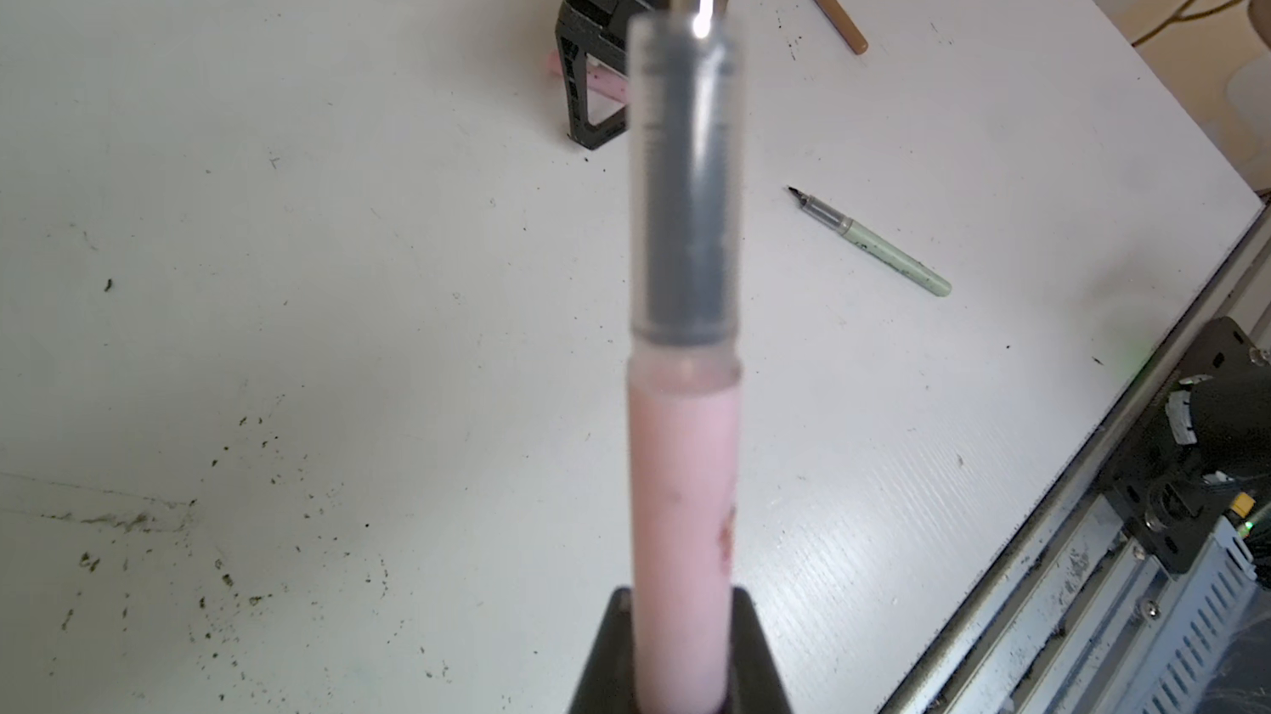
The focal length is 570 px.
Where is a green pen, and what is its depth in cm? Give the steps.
Location: (855, 233)
Endpoints: (787, 189), (949, 294)
Span in the image = √((949 - 787)² + (294 - 189)²) = 193 px
True span ≈ 12.5 cm
Depth = focal length · true span / span in the image = 570 · 12.5 / 193 = 36.9 cm
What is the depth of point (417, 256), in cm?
29.6
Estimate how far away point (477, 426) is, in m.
0.279
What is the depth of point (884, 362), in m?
0.351
